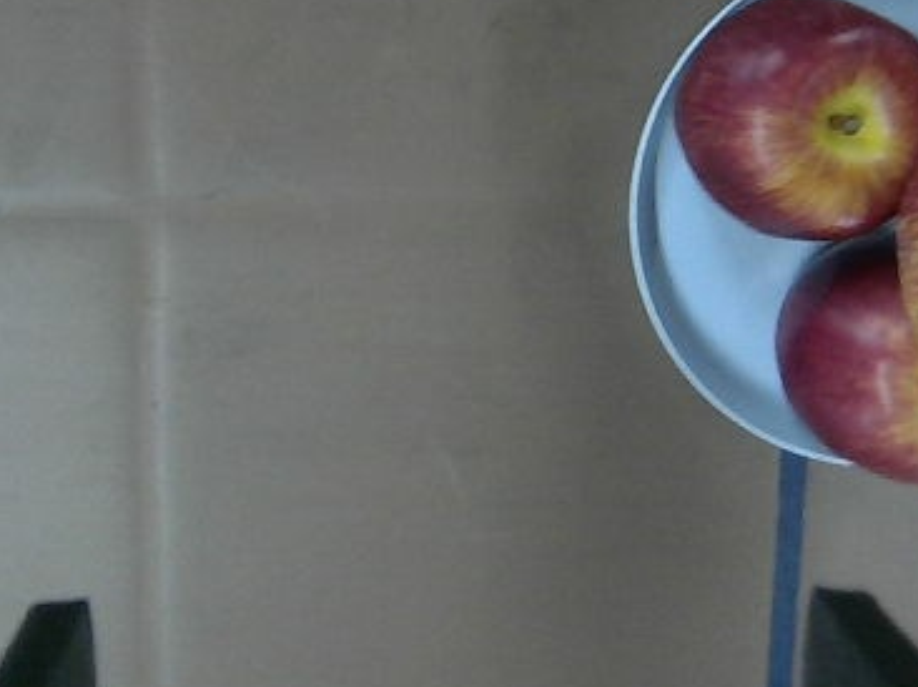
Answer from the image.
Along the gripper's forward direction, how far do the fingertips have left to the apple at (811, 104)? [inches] 7.2
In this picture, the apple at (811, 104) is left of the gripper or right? right
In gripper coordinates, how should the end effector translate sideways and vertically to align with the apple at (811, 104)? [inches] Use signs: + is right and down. (4.6, -2.7)
